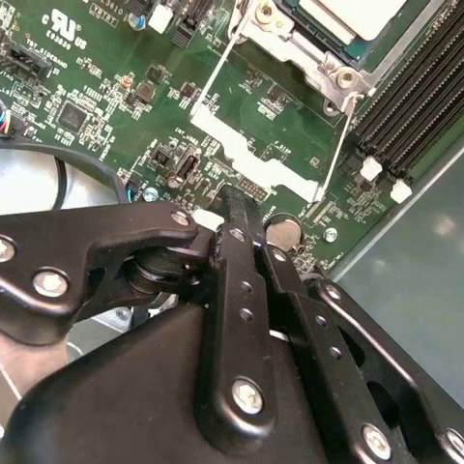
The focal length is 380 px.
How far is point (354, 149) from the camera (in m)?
0.179
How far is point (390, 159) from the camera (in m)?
0.191
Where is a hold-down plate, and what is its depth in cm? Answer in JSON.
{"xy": [238, 140], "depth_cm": 19.2}
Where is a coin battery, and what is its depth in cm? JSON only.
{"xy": [288, 233], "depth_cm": 21.0}
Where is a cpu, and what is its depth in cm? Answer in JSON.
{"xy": [356, 14], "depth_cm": 16.0}
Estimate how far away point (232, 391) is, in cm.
6.1
